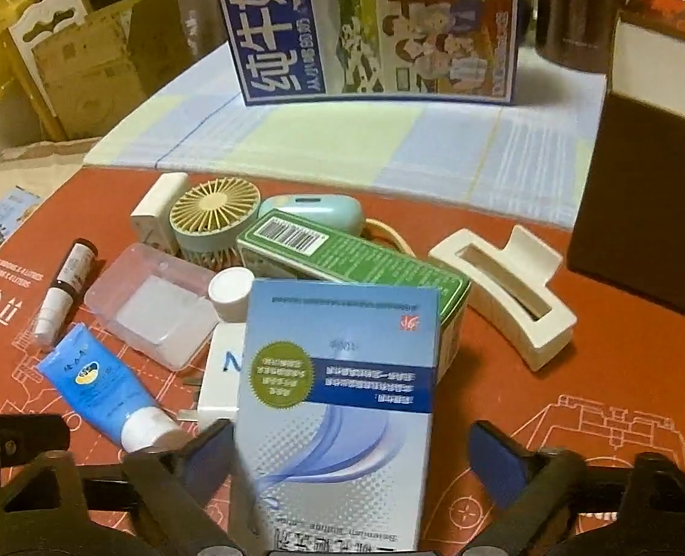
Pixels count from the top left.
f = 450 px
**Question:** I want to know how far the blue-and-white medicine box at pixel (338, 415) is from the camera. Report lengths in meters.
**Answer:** roughly 0.135 m

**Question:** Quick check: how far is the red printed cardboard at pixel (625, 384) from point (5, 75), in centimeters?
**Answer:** roughly 167.3 cm

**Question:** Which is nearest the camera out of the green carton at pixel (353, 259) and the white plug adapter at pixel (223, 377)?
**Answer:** the white plug adapter

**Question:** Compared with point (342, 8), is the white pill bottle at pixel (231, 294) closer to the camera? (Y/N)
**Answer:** Y

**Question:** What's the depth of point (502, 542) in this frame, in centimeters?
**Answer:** roughly 5.8 cm

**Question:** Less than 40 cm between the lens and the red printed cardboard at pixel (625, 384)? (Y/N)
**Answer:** Y

